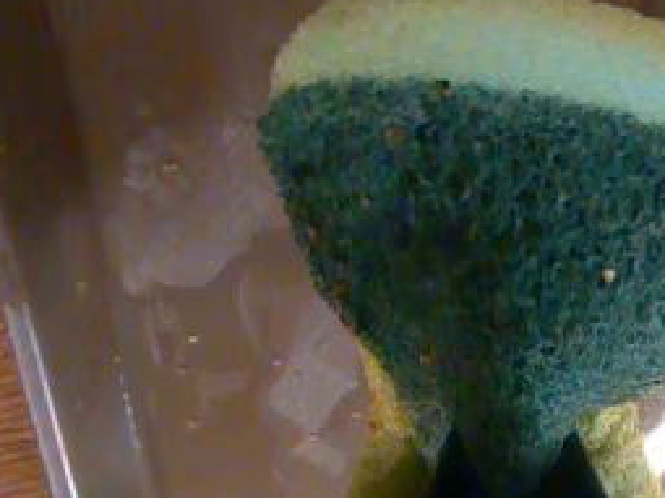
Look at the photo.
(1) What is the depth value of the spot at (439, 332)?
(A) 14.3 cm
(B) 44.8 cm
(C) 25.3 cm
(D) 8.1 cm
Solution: D
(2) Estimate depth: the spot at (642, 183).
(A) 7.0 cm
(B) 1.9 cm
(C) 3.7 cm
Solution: A
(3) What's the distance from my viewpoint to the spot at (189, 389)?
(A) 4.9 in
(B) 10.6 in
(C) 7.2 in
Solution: C
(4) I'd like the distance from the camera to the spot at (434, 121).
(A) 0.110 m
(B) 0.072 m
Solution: B
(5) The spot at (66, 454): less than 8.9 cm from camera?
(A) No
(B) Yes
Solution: A
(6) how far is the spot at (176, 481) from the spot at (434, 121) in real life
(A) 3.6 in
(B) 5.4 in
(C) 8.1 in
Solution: B
